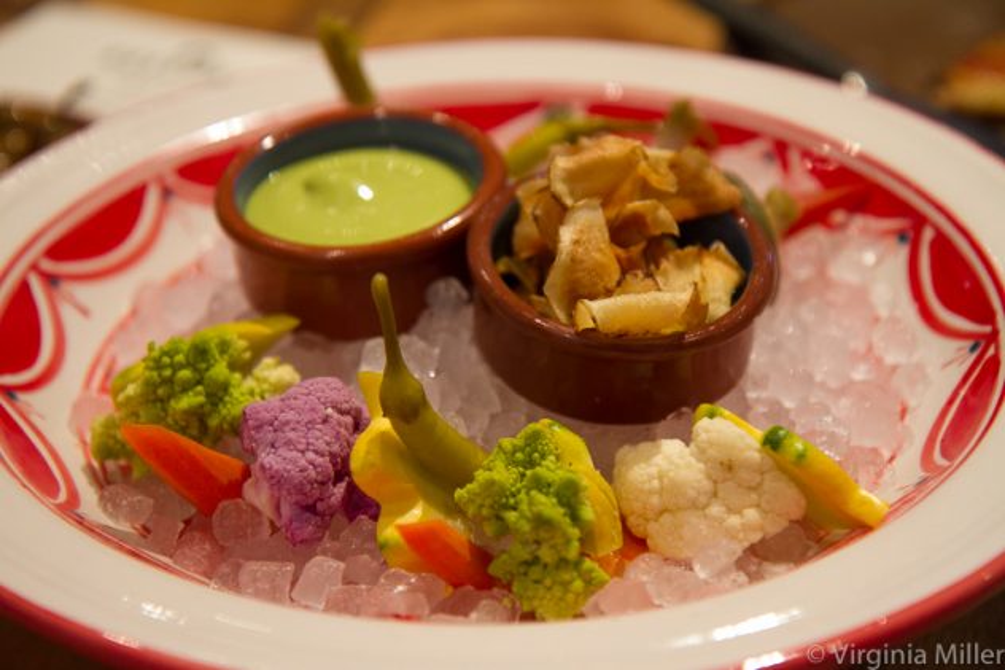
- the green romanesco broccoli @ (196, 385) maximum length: 56 millimeters
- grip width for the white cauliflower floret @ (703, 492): 43 millimeters
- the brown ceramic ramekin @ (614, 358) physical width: 67 millimeters
